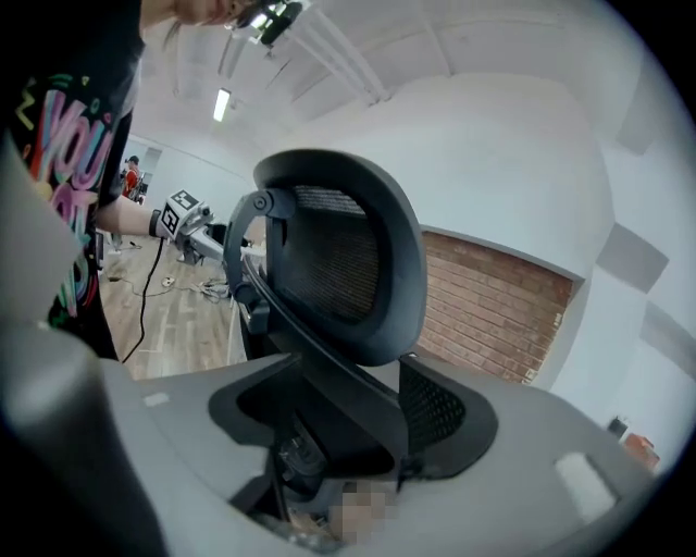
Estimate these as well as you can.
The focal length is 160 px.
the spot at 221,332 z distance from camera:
51 in
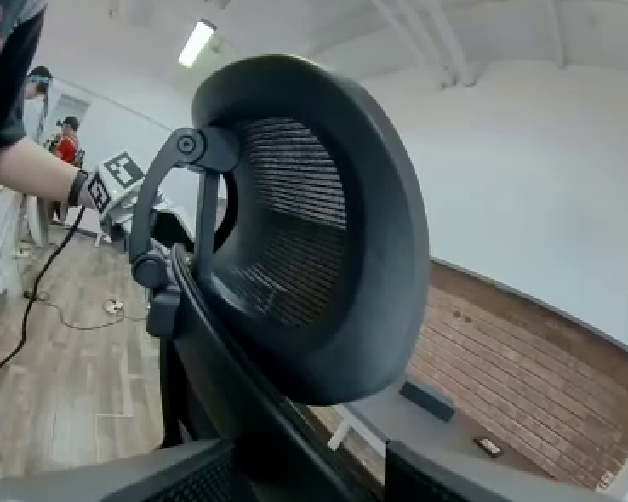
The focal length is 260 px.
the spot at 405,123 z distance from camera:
75 in
